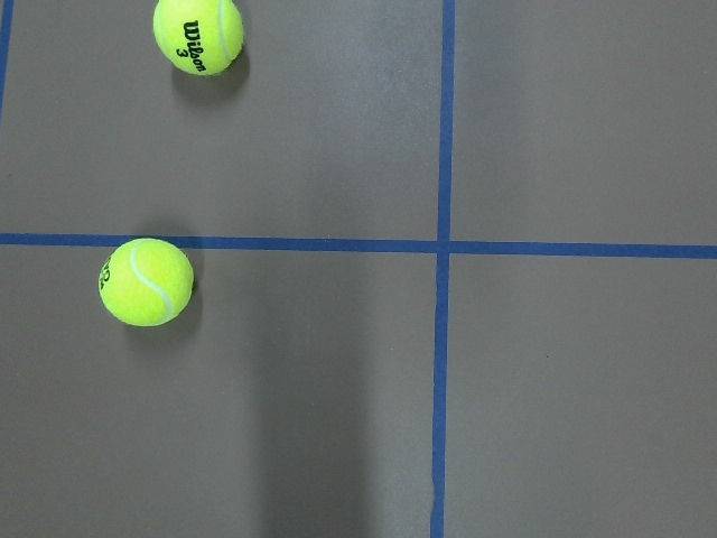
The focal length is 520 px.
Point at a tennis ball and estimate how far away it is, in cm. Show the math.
Location: (148, 275)
Edge pixels: (146, 239), (146, 325)
Span in pixels = 325 - 239 = 86 px
Real span ≈ 6.4 cm
Depth = focal length × real span / span in pixels = 520 × 6.4 / 86 = 38.7 cm
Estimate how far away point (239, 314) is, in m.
0.427
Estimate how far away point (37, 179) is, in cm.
45.4
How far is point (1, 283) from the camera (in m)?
0.449
